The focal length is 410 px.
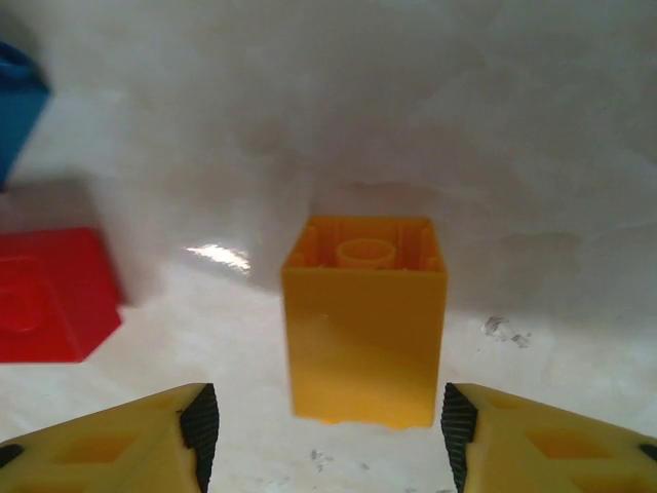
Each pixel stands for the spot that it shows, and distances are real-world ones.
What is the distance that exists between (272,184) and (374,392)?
5.6cm

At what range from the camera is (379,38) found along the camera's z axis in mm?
87

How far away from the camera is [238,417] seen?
0.454ft

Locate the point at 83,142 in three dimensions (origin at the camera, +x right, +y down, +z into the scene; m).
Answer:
(-0.065, -0.029, 0.106)

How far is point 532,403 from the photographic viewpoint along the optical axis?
0.08 meters

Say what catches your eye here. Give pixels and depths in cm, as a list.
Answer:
- red brick (47, 298): 9.9 cm
- orange-yellow brick (366, 329): 7.9 cm

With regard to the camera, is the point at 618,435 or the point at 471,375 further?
the point at 471,375

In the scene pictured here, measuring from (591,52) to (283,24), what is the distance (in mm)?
65

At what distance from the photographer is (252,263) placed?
0.11m

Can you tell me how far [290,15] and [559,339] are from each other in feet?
0.35

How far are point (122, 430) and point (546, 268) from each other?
0.331 feet

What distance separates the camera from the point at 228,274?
0.12m

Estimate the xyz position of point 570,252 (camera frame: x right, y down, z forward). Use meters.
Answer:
(0.060, 0.000, 0.100)

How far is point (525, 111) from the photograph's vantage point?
8.9 centimetres

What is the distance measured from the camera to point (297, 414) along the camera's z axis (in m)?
0.09

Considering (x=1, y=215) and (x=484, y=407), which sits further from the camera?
(x=1, y=215)

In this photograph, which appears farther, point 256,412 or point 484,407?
point 256,412

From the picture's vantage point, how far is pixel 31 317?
0.10 m
